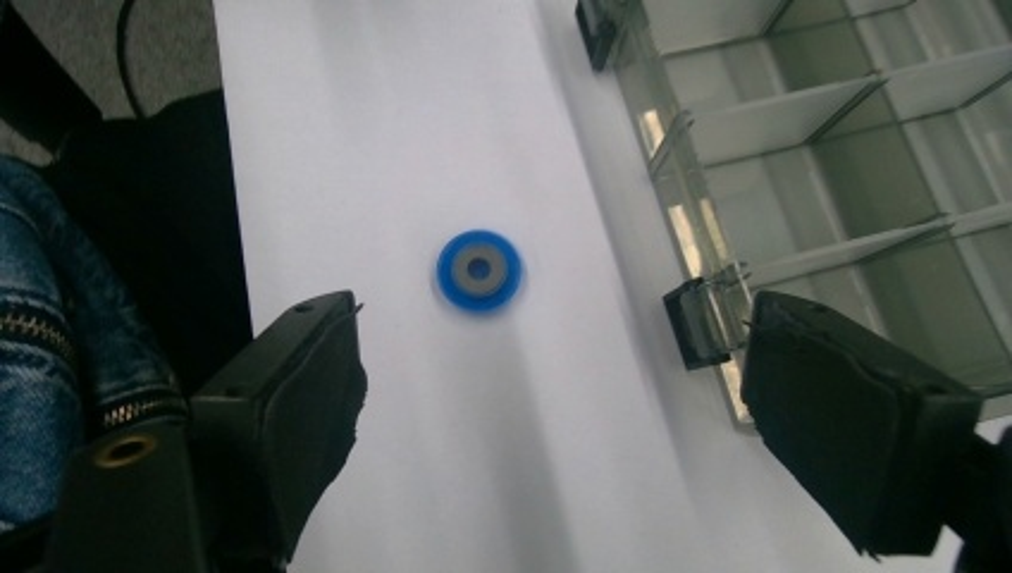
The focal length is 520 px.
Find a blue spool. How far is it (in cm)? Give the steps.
Pixel: (478, 270)
Edge pixels: (449, 242), (507, 299)
Apparent size = sqrt((507 - 449)**2 + (299 - 242)**2) = 81 px
Real size ~ 2.8 cm
Depth = focal length * real size / apparent size = 520 * 2.8 / 81 = 18.0 cm
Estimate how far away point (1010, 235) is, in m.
0.191
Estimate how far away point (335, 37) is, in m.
0.206
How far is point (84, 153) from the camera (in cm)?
30.0
